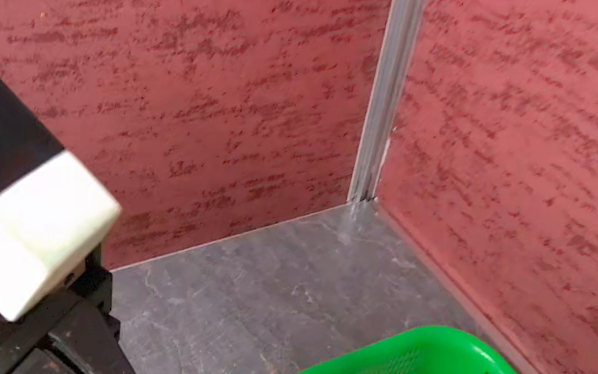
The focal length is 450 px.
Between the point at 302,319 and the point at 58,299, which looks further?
the point at 302,319

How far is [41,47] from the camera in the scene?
49.7 cm

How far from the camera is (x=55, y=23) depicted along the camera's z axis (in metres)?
0.493

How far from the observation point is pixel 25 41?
486 millimetres

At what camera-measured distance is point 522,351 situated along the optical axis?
2.094ft

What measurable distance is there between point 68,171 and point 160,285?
0.562 meters

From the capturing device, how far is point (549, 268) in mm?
586

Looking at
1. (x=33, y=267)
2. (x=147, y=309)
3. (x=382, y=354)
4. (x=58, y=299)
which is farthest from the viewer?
(x=147, y=309)

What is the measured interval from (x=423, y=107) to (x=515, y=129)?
6.26 inches

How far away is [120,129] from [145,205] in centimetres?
12.5

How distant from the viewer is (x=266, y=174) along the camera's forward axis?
2.509 feet

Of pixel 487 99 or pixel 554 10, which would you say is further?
pixel 487 99

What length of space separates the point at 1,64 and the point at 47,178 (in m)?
0.480

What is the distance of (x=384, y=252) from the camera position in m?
0.745

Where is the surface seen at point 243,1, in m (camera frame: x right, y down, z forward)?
(-0.073, -0.209, 0.594)

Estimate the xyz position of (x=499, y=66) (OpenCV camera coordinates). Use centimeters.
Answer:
(23.9, -13.0, 60.9)

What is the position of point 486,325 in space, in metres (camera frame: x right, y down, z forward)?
(0.266, 0.189, 0.662)

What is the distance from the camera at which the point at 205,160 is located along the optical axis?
686 millimetres

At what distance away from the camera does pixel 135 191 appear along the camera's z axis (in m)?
0.650

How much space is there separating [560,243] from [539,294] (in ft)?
0.242

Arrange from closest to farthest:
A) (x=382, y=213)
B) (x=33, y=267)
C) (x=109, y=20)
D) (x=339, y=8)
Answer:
(x=33, y=267) < (x=109, y=20) < (x=339, y=8) < (x=382, y=213)

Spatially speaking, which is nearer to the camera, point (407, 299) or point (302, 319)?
point (302, 319)

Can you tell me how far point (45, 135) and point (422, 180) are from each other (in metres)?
0.703
